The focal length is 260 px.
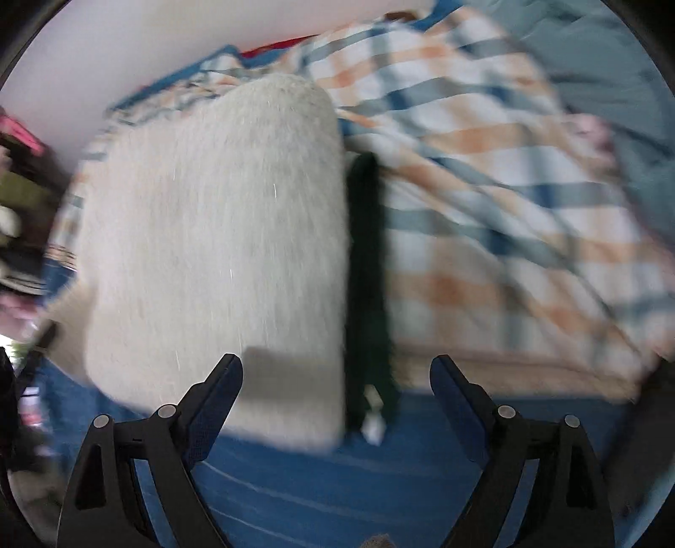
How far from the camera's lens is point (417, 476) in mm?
183

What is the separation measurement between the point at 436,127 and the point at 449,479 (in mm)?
307

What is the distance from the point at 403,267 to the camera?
194 mm

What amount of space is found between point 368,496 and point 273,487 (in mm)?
102

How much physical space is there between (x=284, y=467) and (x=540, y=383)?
0.256 metres

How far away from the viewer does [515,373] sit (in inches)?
6.63

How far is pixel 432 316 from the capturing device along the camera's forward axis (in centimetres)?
18.8

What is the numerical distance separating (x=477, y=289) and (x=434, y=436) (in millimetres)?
131

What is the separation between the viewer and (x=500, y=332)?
0.567 ft

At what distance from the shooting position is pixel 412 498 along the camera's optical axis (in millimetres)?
180

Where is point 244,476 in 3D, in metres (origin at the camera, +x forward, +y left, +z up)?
(0.217, 0.102, -0.212)

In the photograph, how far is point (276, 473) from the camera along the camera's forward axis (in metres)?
0.213

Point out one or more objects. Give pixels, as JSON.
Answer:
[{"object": "green garment", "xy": [367, 295]}]

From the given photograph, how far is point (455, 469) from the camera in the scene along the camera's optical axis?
17.6 cm

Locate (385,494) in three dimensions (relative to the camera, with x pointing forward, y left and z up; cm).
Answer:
(18.6, -4.8, -20.2)
